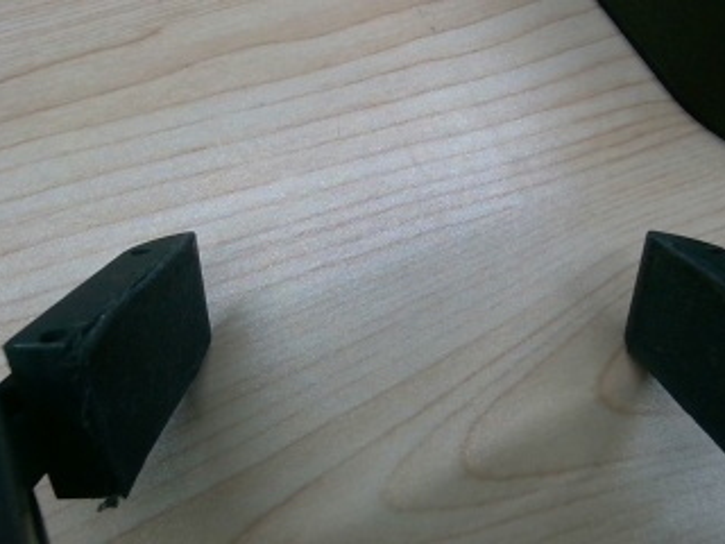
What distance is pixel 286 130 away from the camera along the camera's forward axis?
0.393 ft

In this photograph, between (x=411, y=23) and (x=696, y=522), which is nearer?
(x=696, y=522)

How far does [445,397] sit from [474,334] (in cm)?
1.4

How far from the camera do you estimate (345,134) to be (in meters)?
0.119

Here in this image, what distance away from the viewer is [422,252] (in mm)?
105

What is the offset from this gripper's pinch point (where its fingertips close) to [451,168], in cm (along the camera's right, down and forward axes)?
(0.6, -2.6, 0.3)

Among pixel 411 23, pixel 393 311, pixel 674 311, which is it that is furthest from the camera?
pixel 411 23

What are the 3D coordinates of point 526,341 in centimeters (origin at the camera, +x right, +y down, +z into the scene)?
(3.3, 1.4, 9.7)

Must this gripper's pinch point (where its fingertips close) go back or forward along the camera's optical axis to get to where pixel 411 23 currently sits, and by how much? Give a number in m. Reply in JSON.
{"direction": "forward", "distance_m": 0.022}

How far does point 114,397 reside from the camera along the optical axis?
65 mm

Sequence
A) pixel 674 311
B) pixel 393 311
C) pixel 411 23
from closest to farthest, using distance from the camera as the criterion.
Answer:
pixel 674 311 < pixel 393 311 < pixel 411 23

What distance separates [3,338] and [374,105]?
0.312 ft

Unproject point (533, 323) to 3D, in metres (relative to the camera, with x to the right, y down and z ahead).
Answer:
(0.035, 0.010, 0.098)

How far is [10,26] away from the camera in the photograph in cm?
13.7

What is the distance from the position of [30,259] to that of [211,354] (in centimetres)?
4.6

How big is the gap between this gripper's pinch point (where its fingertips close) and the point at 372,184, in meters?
0.025

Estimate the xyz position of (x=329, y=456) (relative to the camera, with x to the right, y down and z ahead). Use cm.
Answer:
(-0.6, 3.4, 9.0)

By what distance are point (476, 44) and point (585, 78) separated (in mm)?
30

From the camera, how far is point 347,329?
0.099m

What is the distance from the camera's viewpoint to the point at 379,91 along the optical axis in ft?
0.405

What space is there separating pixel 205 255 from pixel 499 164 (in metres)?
0.070

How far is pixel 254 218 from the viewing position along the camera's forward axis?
0.110 m

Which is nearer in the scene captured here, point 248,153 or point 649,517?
point 649,517

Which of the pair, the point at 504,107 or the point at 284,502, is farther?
the point at 504,107

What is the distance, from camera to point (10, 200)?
114mm

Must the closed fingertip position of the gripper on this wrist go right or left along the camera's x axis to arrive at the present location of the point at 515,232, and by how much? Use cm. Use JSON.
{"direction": "right", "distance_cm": 1.8}

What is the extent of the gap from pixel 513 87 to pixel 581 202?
0.036m
